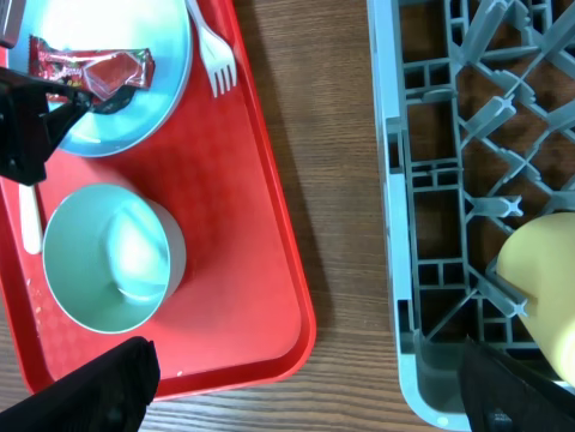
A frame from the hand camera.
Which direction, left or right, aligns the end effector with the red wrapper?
Pretty sure it's left.
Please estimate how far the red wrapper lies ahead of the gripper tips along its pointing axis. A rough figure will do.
That'd be 26 cm.
